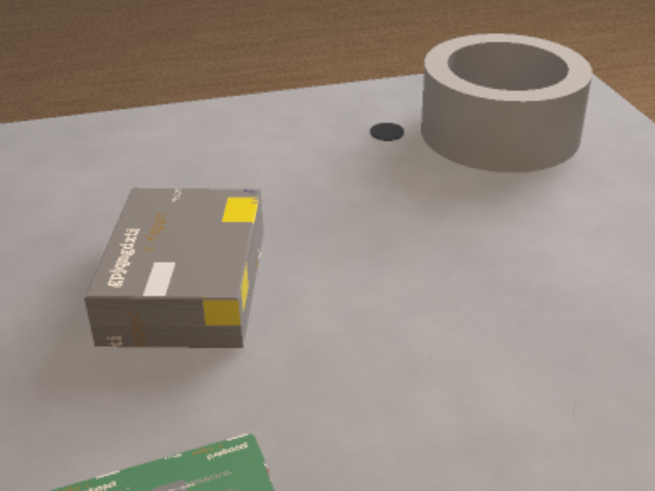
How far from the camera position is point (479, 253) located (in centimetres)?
45.8

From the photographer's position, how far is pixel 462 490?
0.332 meters

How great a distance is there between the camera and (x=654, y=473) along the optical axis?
336 millimetres

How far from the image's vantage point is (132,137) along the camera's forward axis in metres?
0.570

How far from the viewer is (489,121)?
510 millimetres

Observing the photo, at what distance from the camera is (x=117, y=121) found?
1.928 ft

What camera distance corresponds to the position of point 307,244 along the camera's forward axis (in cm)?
46.7

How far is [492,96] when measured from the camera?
50.4 cm

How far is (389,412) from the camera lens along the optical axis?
0.365 metres
